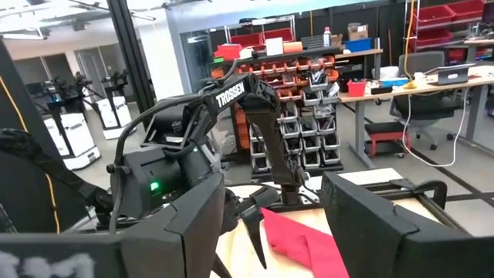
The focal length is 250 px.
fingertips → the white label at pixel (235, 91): 35.1 cm
